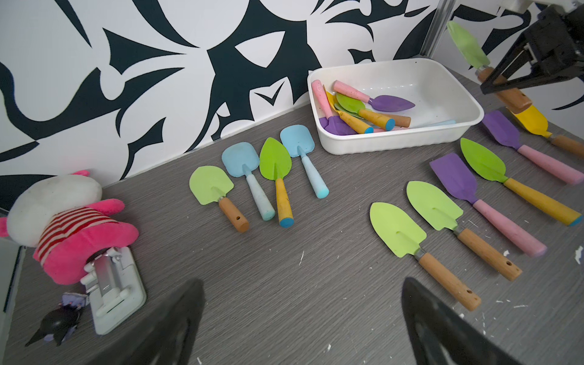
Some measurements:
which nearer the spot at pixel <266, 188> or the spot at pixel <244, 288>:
the spot at pixel <244, 288>
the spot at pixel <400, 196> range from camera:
15.6 inches
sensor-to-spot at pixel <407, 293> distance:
3.5 inches
